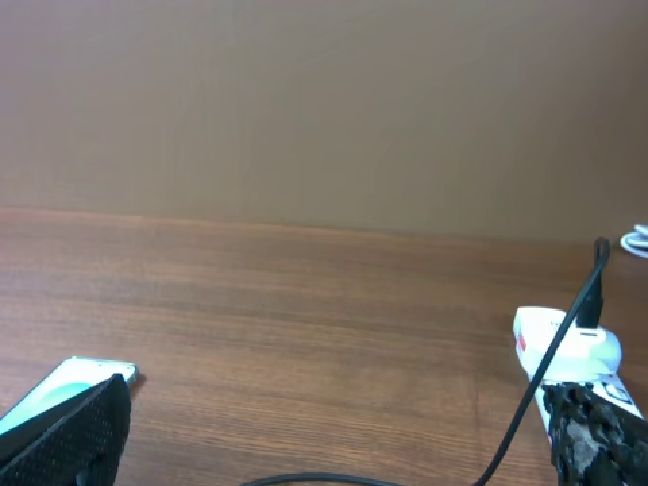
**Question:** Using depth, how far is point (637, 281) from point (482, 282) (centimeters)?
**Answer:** Around 20 centimeters, point to point.

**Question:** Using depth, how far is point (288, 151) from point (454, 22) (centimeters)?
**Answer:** Around 27 centimeters, point to point.

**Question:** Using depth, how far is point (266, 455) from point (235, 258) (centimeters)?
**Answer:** Around 30 centimeters, point to point.

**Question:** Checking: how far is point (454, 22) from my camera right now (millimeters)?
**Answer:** Depth: 513 millimeters.

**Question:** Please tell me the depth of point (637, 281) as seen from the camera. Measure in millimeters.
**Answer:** It's roughly 512 millimeters from the lens.

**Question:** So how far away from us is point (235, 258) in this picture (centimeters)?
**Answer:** It's about 56 centimeters away.

